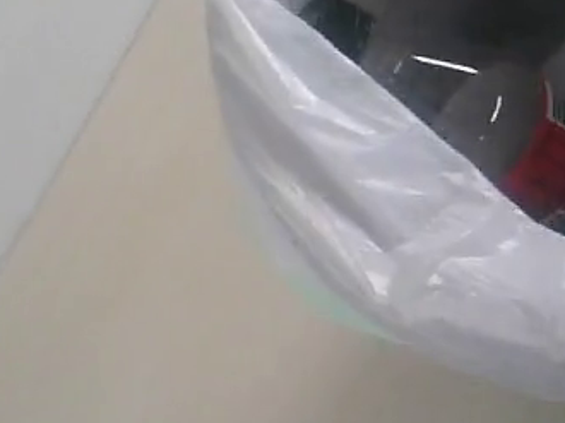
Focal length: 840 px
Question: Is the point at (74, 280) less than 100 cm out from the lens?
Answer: yes

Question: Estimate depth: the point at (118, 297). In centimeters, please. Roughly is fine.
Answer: I'd say 56 cm.

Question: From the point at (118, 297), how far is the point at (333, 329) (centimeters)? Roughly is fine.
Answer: The distance is about 16 cm.

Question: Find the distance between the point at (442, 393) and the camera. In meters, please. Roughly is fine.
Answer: Somewhere near 0.45 m.

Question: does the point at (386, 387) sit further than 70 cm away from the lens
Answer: no

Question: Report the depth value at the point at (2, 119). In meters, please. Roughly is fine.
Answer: That's 0.57 m.

